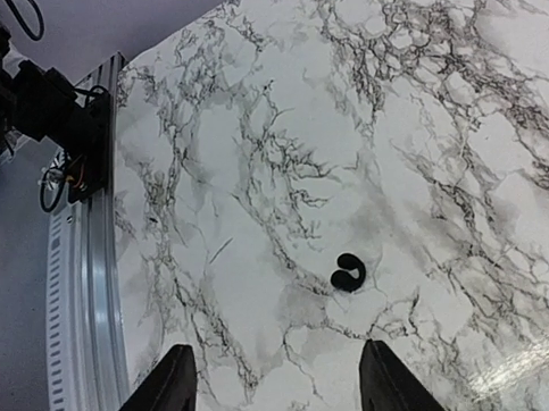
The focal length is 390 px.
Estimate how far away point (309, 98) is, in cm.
38.4
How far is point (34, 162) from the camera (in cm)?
59.4
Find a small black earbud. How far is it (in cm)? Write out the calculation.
Pixel: (342, 281)
Edge pixels: (343, 290), (356, 257)
Apparent span = √((356 − 343)² + (290 − 257)²) = 35 px
True span ≈ 2.5 cm
Distance = focal length × true span / apparent span = 390 × 2.5 / 35 = 27.9 cm
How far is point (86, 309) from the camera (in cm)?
36.1
